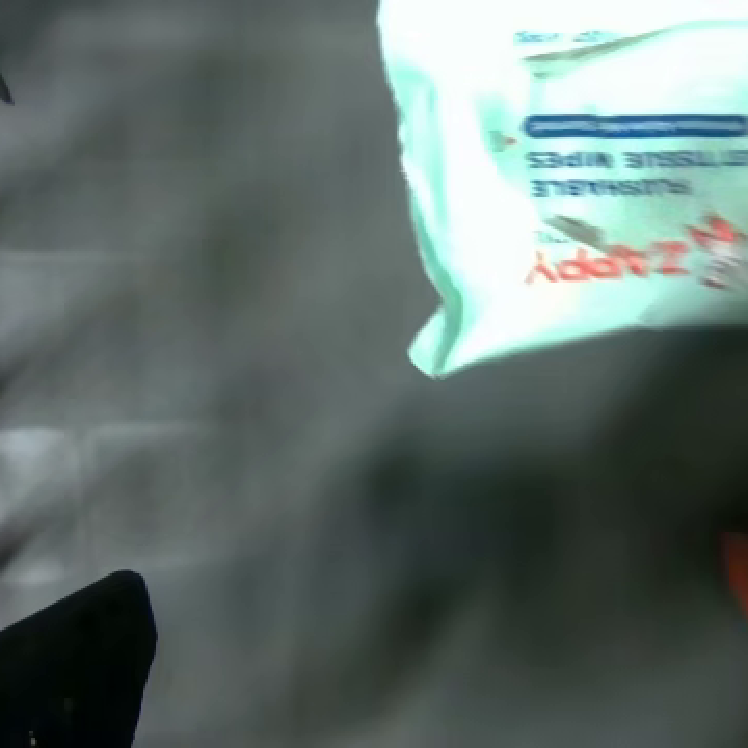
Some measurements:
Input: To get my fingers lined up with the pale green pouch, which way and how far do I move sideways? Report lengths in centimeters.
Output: 4.7 cm right.
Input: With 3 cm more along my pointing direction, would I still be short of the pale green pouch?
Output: Yes.
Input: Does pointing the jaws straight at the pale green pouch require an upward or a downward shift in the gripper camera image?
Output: Up.
